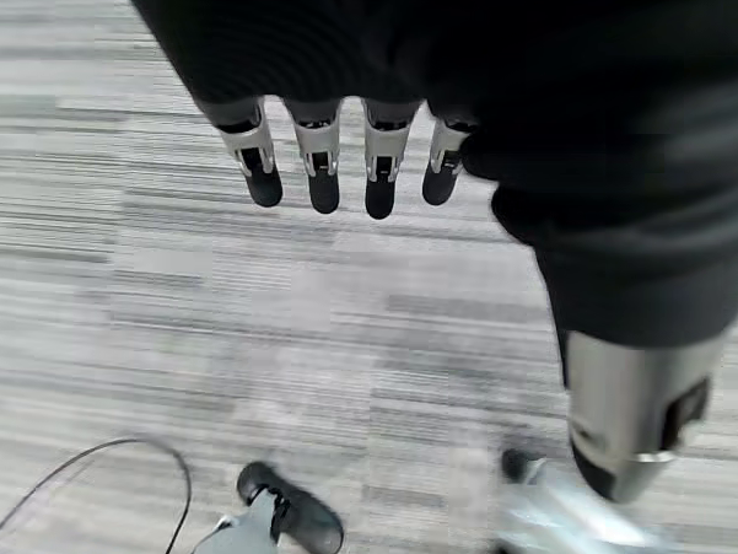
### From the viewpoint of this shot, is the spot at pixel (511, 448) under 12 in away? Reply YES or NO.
NO

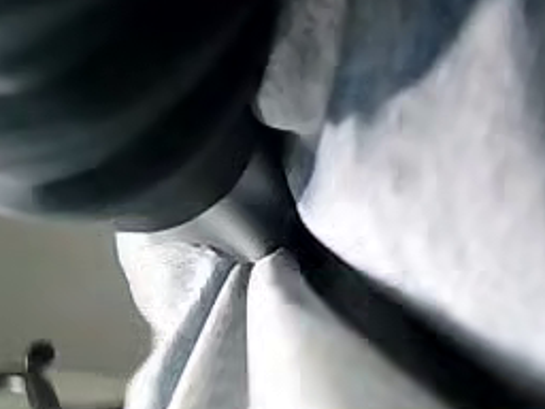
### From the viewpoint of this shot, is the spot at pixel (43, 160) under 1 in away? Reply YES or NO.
NO

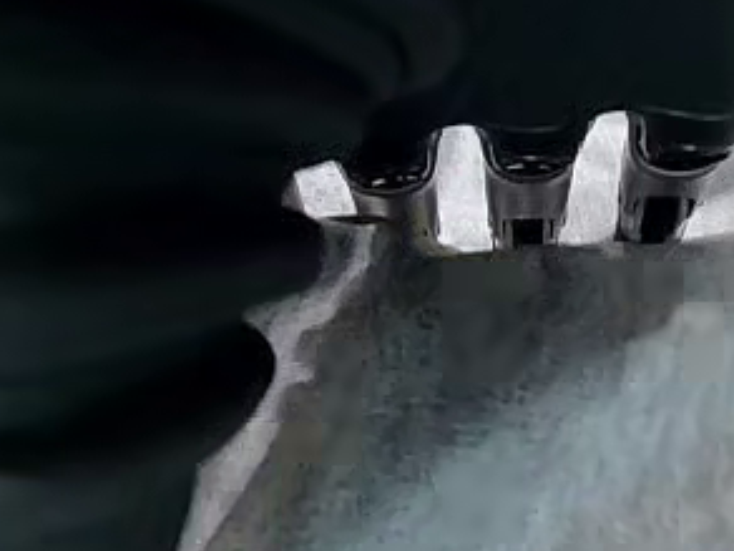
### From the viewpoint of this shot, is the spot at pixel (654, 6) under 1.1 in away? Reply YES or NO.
NO

